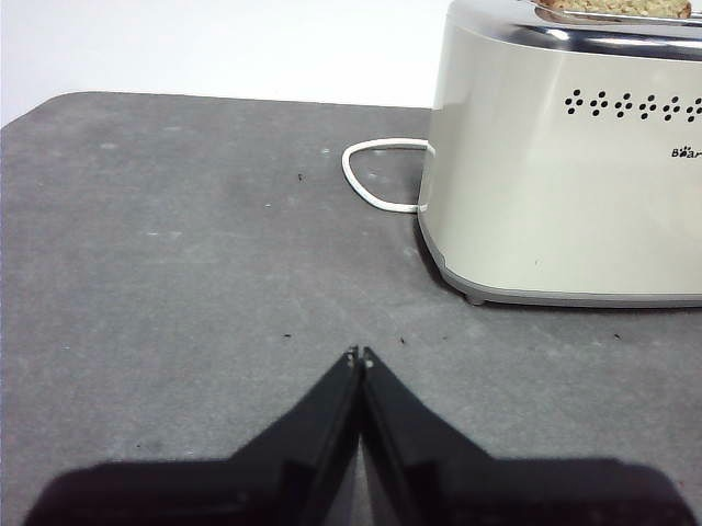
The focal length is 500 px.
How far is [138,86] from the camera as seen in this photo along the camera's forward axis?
71.2 cm

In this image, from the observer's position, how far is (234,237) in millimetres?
414

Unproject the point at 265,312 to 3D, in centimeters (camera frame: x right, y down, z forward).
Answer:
(-6.3, 3.3, 33.8)

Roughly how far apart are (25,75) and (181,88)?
0.680 ft

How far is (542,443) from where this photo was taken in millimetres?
265

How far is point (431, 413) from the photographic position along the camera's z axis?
9.5 centimetres

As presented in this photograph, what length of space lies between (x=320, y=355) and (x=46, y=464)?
0.148 m

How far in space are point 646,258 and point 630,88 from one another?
0.117m

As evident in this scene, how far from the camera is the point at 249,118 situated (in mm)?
664

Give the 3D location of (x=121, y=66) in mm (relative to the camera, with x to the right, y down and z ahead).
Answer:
(-330, -274, 695)

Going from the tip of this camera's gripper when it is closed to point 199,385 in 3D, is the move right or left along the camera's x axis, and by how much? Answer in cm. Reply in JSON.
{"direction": "left", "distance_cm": 9.0}

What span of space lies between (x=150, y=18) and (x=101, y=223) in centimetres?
38.9

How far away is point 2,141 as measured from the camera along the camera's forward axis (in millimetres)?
548

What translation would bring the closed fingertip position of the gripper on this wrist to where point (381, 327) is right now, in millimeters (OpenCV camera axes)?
(15, 16, 201)

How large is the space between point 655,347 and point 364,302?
196 millimetres

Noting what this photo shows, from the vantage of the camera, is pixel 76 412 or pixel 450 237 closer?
pixel 76 412

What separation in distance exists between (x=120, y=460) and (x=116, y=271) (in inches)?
6.53

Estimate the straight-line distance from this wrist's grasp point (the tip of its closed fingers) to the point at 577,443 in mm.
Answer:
189

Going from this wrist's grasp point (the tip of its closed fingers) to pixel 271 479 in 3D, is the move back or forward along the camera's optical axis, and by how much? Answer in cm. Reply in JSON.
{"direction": "back", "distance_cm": 7.8}

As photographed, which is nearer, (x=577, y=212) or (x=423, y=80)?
(x=577, y=212)

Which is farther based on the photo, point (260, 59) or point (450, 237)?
point (260, 59)

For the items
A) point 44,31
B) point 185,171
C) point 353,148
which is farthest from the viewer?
point 44,31

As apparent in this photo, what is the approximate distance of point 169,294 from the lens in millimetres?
348

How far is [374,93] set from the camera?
0.752 meters

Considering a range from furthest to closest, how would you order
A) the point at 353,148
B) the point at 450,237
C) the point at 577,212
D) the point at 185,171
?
the point at 353,148 > the point at 185,171 > the point at 450,237 > the point at 577,212

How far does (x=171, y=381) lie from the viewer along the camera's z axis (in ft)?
0.928

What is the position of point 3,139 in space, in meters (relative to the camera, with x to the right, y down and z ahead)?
(-0.395, -0.138, 0.554)
